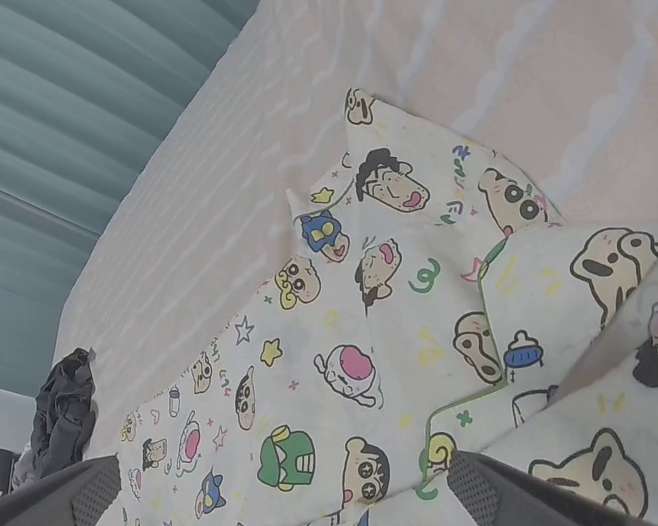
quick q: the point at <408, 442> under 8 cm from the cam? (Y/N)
N
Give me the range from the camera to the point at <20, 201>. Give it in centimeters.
123.1 cm
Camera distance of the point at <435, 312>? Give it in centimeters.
19.7 cm
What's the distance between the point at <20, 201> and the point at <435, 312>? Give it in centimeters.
182.2 cm
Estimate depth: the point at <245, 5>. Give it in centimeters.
121.7 cm
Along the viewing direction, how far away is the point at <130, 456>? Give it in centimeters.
38.9 cm
